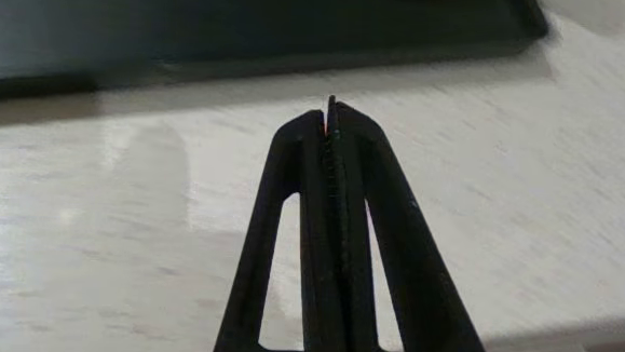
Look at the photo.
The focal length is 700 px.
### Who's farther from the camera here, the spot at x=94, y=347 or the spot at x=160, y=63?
The spot at x=160, y=63.

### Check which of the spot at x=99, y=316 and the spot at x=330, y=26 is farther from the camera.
The spot at x=330, y=26.

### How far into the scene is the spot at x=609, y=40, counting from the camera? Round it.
31cm.

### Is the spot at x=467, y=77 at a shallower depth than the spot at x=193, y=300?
Nope.

